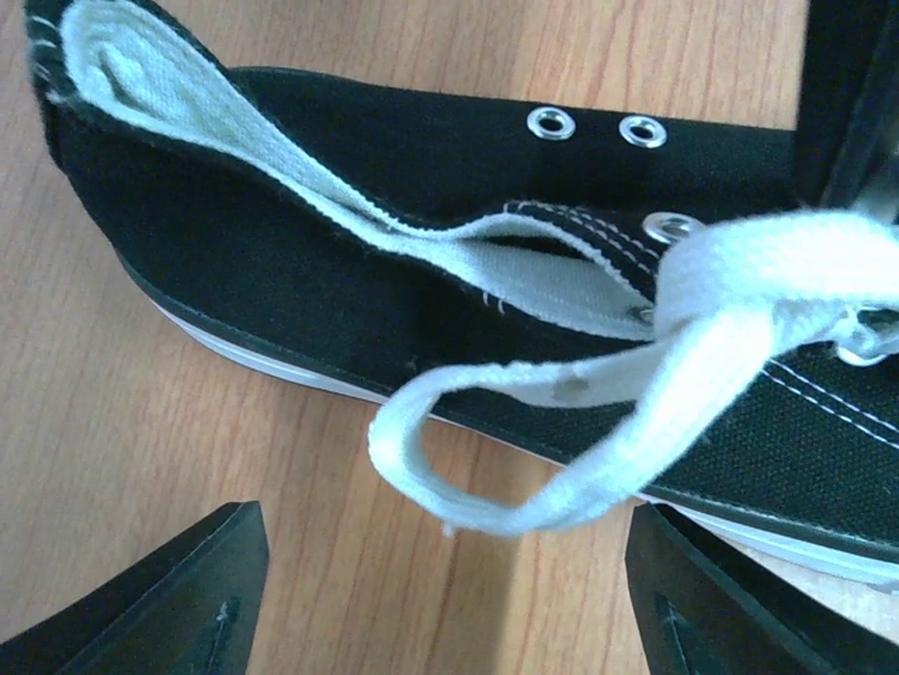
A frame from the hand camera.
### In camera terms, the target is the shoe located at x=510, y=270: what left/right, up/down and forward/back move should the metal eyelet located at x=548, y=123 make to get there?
left by 0.4in; down by 1.2in; back by 0.6in

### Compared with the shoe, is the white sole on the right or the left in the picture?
right

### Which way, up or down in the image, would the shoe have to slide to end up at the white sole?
down

